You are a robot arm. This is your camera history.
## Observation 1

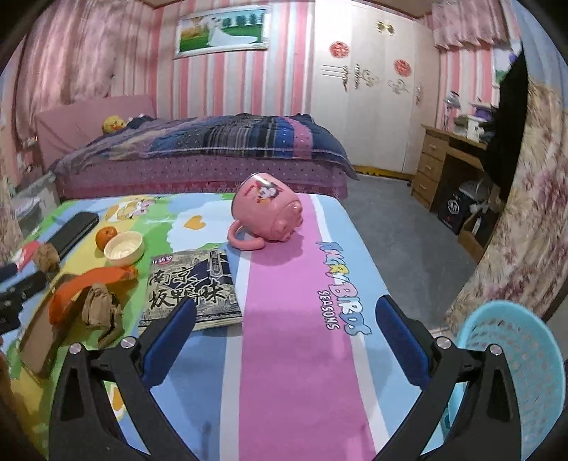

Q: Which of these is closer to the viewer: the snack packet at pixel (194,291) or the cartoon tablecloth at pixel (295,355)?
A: The cartoon tablecloth is closer to the camera.
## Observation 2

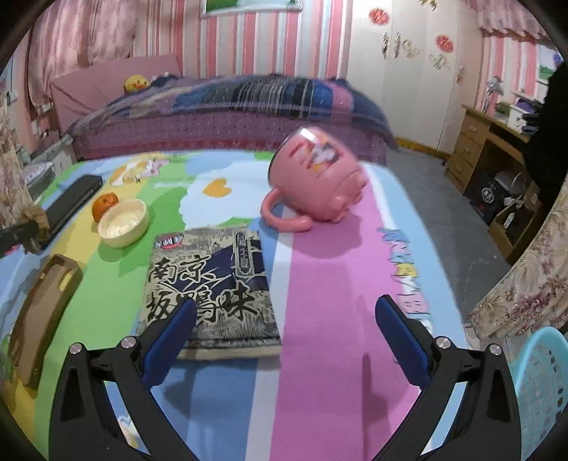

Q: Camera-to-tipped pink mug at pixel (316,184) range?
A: Somewhere near 17.6cm.
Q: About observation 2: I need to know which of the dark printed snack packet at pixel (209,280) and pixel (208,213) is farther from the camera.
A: pixel (208,213)
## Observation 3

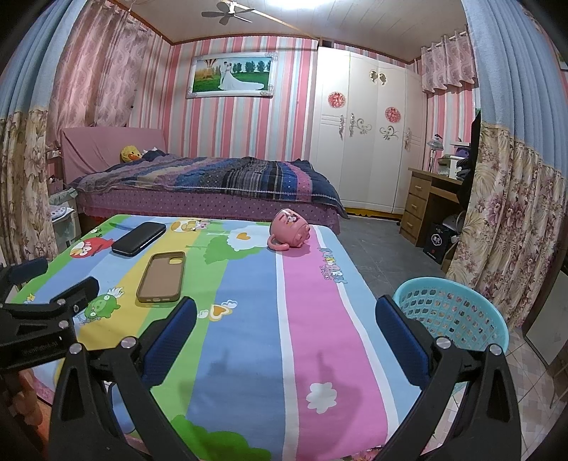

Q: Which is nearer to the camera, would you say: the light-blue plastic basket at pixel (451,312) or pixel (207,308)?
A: Pixel (207,308) is closest.
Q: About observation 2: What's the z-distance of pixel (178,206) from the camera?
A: The depth is 21.9cm.
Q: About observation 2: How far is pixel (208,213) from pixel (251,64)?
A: Straight line: 289.9cm.
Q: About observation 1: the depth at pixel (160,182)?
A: About 100.3cm from the camera.
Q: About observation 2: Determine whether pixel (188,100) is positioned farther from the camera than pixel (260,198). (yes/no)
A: yes
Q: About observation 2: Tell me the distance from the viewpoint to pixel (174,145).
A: The depth is 94.9cm.
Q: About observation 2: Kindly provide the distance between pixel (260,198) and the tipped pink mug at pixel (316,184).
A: The distance is about 7.9cm.
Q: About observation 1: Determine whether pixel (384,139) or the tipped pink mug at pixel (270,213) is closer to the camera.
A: The tipped pink mug at pixel (270,213) is in front.
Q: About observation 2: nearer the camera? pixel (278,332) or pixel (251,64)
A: It's pixel (278,332).
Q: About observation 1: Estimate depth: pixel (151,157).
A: It's about 93.5cm away.
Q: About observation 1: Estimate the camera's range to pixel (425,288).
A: Looks like 88.7cm.
